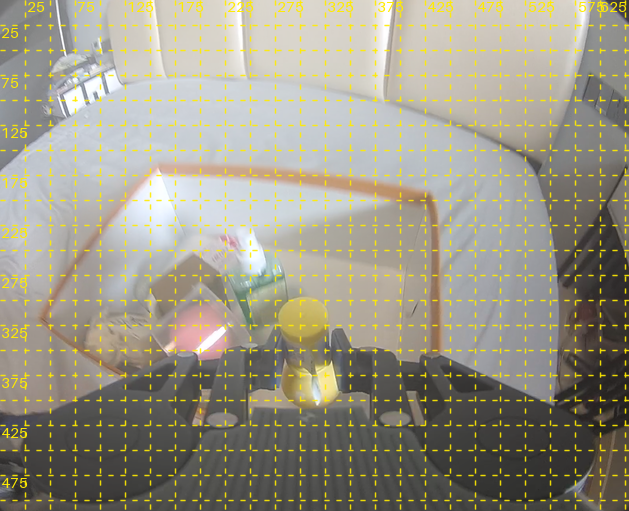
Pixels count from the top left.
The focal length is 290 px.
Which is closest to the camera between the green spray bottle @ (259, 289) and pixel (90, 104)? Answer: the green spray bottle @ (259, 289)
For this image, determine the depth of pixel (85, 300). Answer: 21.3 centimetres
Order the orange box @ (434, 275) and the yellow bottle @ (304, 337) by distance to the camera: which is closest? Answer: the yellow bottle
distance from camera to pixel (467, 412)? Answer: 5.4 centimetres
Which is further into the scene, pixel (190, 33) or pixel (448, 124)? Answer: pixel (190, 33)
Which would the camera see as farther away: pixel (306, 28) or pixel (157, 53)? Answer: pixel (157, 53)
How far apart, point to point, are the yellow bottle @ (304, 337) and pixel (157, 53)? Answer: 135.3 centimetres
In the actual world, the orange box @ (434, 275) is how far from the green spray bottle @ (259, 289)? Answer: 13.9 centimetres
